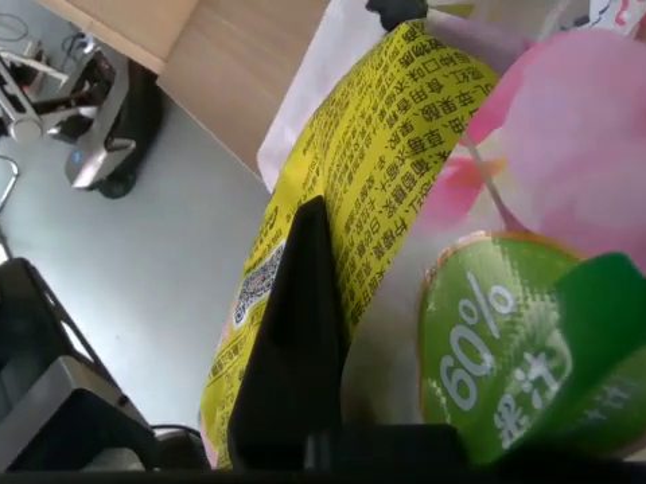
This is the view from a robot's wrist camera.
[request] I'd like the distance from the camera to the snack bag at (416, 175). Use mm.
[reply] Roughly 88 millimetres.
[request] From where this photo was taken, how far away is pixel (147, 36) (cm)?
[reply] Around 62.7 centimetres.
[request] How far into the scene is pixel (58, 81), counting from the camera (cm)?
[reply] Estimated at 208.3 centimetres.
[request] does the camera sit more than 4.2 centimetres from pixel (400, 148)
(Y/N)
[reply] Y.
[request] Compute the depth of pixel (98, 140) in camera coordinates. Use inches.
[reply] Its depth is about 64.2 inches.
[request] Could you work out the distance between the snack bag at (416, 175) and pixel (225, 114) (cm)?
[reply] It's about 51.4 centimetres.
